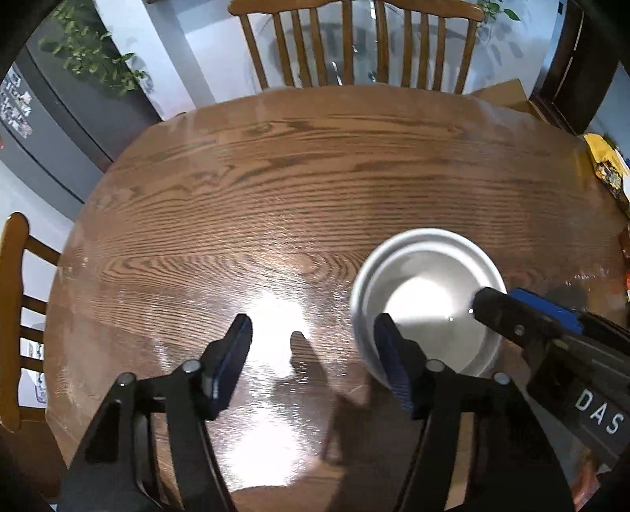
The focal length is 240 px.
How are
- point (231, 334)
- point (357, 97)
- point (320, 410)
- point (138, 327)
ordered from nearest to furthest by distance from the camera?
point (231, 334)
point (320, 410)
point (138, 327)
point (357, 97)

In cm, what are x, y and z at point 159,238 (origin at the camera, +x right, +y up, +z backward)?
(-16.0, 1.9, -20.9)

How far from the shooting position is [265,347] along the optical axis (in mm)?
160

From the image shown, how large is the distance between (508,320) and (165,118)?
1.401 meters

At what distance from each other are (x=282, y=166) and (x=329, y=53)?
2.951ft

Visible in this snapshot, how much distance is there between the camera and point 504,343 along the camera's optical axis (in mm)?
136

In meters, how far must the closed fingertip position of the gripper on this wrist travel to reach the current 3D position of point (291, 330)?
0.040

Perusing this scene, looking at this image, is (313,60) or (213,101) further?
(213,101)

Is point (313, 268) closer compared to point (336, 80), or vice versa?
point (313, 268)

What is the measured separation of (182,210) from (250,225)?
0.282ft

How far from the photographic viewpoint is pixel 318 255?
0.595ft

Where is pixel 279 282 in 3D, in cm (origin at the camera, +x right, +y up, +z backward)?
(-2.7, -1.9, -17.7)

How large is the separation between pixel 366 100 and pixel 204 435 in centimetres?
32.9

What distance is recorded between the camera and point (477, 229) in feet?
0.569

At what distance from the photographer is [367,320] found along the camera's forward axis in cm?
11.0

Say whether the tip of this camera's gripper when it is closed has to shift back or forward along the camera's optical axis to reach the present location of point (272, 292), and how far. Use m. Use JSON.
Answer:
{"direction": "forward", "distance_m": 0.044}

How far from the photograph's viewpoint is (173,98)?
806 millimetres

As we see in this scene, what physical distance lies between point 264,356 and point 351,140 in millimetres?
211

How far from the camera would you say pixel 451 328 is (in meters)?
0.124

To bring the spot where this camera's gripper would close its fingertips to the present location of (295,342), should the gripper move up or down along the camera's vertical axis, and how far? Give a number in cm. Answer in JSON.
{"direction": "down", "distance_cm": 2.4}

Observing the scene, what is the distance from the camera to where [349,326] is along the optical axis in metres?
0.159

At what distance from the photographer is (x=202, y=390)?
6.8 cm

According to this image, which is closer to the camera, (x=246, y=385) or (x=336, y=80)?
(x=246, y=385)

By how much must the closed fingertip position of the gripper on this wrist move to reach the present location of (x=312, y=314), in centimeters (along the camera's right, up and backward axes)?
(-0.2, -0.5, -3.5)

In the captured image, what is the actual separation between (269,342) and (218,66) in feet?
4.095

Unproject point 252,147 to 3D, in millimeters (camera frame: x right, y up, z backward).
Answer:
(-69, 119, -236)

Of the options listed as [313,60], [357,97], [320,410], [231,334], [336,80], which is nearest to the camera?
[231,334]
